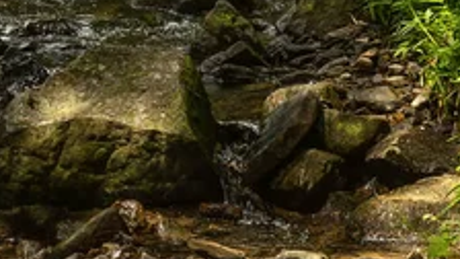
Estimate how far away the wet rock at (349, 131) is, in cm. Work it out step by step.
Opposite edges: (317, 128), (390, 128)
True span ≈ 35.4 cm
Apparent span = 390 − 317 = 73 px
Focal length ≈ 1210 px
Distance = focal length × true span ÷ apparent span = 1210 × 35.4 ÷ 73 = 586.8 cm
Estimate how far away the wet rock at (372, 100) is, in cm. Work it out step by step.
Opposite edges: (349, 99), (402, 99)
True span ≈ 27.8 cm
Apparent span = 402 − 349 = 53 px
Distance = focal length × true span ÷ apparent span = 1210 × 27.8 ÷ 53 = 634.7 cm
